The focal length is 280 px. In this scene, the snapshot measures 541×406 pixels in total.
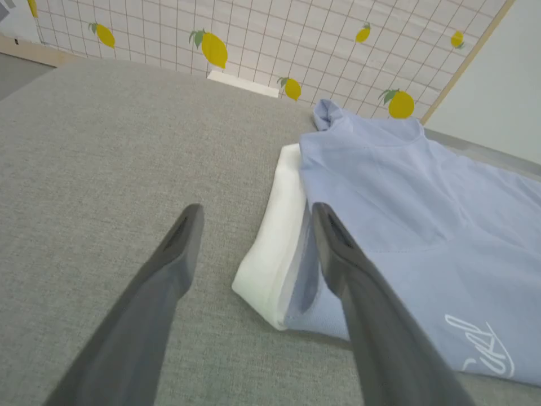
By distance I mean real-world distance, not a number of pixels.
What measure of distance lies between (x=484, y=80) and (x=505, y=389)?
1121 millimetres

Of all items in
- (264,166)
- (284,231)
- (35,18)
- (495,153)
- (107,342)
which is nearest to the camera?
(107,342)

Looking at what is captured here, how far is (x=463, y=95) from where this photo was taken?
1012 millimetres

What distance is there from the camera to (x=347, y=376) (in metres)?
0.162

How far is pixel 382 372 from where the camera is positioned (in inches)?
2.24

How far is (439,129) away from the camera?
44.11 inches

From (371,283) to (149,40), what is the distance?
95.9 cm

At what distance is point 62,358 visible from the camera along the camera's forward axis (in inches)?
5.17

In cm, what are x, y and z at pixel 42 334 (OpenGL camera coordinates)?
(-12.2, -7.1, -13.5)

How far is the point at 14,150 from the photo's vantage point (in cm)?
20.7

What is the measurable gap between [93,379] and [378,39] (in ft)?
2.943

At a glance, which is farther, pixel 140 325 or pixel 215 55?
pixel 215 55

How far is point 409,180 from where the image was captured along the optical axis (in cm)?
23.9

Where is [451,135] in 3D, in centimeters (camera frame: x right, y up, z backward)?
(72.5, 27.2, -113.4)

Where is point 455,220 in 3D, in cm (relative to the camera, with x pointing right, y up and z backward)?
(15.3, -1.4, -23.8)

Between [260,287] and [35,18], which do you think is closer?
[260,287]

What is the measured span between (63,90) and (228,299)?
29.6 centimetres

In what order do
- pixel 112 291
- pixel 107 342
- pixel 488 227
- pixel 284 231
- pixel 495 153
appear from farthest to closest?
pixel 495 153 > pixel 488 227 > pixel 284 231 > pixel 112 291 > pixel 107 342

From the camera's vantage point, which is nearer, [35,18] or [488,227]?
[488,227]

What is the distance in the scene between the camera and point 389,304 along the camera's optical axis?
6.8 centimetres

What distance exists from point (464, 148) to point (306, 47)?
841 mm

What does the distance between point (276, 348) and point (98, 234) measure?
0.443 ft

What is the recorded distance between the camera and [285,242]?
0.628 feet
